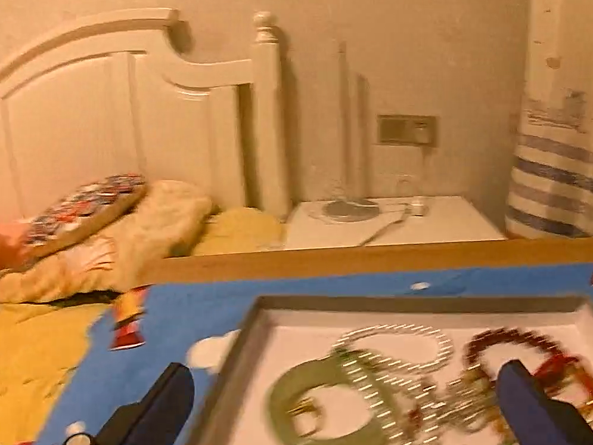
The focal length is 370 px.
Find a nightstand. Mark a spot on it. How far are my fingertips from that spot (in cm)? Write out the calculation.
Where the fingertips would meet: pixel (344, 358), depth ≈ 13.1 cm
Nightstand: pixel (451, 219), depth ≈ 90.4 cm
Ahead = object depth - fingertip depth = 90.4 - 13.1 = 77.3 cm
Right of the fingertips ≈ 27.0 cm
Down from the fingertips ≈ -14.6 cm
Straight-line distance = √(ahead² + right² + down²) = √(77.3² + 27.0² + (-14.6)²) = 83.2 cm
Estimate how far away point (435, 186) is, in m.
1.065
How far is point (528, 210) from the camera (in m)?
0.771
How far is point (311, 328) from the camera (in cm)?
30.0
